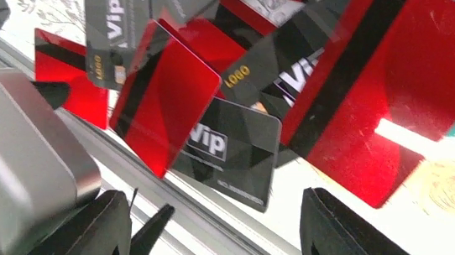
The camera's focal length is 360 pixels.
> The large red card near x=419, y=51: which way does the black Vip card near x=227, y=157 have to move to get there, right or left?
right
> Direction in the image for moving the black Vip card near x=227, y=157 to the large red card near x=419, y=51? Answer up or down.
up
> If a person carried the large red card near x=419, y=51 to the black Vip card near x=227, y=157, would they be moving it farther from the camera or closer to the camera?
farther
